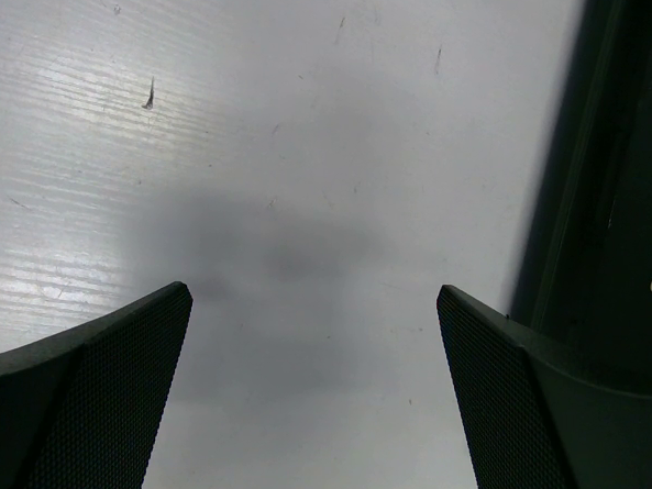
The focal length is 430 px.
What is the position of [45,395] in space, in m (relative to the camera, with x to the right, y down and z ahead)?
(-0.049, 0.027, 0.076)

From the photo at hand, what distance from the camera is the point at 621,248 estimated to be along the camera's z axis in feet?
0.773

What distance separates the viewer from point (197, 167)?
219 millimetres

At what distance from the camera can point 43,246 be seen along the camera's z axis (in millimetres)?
202

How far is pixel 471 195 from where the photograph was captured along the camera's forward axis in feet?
0.916

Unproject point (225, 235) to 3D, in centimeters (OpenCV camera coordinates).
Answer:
(-5.3, -0.5, 23.0)

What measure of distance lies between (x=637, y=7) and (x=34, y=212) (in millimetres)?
340

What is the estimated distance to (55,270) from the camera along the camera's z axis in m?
0.205

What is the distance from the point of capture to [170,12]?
203mm

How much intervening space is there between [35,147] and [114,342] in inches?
5.63

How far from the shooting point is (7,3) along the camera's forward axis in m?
0.182

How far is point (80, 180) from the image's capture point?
7.97 inches

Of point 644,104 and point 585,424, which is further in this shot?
point 644,104

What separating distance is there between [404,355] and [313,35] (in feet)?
0.658

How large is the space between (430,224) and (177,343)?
0.181 meters

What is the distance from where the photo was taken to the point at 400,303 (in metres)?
0.274

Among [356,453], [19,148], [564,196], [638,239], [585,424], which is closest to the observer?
[585,424]

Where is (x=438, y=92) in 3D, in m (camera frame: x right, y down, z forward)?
(0.068, -0.092, 0.259)

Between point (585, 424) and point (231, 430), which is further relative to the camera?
point (231, 430)

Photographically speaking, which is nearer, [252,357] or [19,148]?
[19,148]

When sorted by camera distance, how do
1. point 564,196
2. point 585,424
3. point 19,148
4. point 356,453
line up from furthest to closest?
point 356,453
point 564,196
point 19,148
point 585,424

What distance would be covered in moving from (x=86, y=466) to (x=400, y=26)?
0.814ft

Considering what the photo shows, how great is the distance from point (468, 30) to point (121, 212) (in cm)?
22.5
